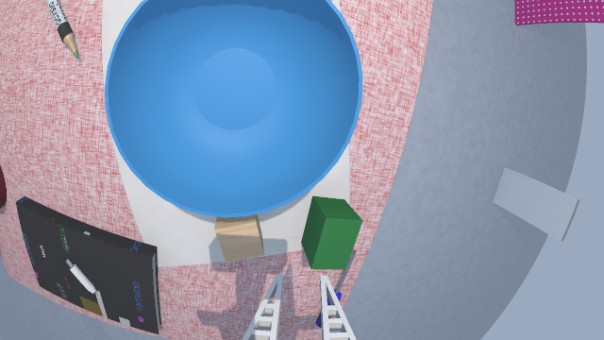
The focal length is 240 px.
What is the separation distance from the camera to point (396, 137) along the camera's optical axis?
242 mm

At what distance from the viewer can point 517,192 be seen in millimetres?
1303

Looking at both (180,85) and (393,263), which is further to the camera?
(393,263)

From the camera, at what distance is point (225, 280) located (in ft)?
0.828

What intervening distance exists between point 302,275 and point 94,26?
0.357 meters

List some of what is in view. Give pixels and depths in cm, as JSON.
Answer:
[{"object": "bowl", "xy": [233, 100], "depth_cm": 19.4}, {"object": "book", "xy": [97, 261], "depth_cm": 19.1}, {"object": "block", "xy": [240, 237], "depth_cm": 19.7}, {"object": "plug", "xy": [81, 277], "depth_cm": 18.3}]

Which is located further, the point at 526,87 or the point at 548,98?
the point at 548,98

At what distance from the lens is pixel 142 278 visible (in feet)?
0.683

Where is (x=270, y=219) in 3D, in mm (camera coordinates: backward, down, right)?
(-239, 50, -32)

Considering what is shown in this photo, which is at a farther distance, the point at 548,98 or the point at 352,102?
the point at 548,98

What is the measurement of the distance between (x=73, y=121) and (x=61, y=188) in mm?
82

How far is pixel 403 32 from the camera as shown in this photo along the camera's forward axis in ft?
0.685

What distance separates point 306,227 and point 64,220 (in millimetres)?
284

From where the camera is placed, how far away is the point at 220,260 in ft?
0.792

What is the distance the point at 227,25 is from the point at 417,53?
192 millimetres

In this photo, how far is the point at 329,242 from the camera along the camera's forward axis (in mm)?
206

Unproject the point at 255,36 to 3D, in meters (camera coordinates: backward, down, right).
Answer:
(-0.178, -0.111, -0.039)

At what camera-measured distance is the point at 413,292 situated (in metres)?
1.618
